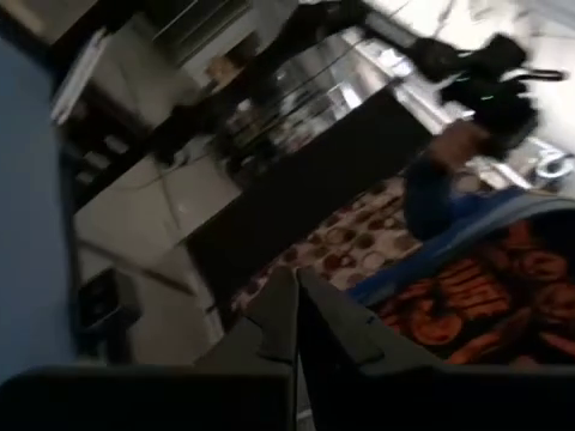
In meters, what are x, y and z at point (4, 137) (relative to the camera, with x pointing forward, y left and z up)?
(0.385, 0.297, 0.082)

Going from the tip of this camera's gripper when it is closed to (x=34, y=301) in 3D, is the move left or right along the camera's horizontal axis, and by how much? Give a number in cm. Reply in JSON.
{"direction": "left", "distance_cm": 20.8}

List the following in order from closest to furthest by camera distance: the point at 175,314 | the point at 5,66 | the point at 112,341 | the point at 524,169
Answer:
the point at 112,341, the point at 5,66, the point at 175,314, the point at 524,169

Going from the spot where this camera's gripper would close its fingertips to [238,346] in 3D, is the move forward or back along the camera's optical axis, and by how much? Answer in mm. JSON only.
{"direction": "back", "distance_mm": 48}

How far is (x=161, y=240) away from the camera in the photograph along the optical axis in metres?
2.647

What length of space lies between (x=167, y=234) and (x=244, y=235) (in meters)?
0.718

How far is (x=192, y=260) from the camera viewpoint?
255.1 cm

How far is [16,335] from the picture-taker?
267mm

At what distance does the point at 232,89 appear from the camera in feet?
2.372

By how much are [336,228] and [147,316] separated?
1.136 metres

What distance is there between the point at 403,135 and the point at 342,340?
242.9cm

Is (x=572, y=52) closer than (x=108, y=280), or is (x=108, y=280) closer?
(x=108, y=280)

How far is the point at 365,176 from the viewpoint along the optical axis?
7.591 ft

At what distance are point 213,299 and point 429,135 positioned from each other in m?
1.598

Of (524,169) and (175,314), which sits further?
(524,169)

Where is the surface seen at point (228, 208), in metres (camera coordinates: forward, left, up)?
(2.538, 0.394, 0.042)

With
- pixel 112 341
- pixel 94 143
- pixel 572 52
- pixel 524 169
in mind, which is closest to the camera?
pixel 112 341

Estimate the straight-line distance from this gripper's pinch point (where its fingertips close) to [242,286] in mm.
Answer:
2234

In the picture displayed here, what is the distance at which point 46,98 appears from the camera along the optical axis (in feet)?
1.667

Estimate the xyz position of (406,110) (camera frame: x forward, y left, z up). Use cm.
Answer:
(241.0, -72.1, 63.7)

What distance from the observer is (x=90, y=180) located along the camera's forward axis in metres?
0.713

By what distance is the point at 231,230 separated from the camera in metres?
2.462

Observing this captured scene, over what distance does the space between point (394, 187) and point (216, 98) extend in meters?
1.663

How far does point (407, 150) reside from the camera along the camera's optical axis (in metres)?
2.304

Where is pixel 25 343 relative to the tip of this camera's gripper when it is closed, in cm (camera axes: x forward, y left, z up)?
(16.1, 19.6, -7.4)

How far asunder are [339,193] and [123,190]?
1.448 meters

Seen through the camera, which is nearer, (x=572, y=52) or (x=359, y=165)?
(x=359, y=165)
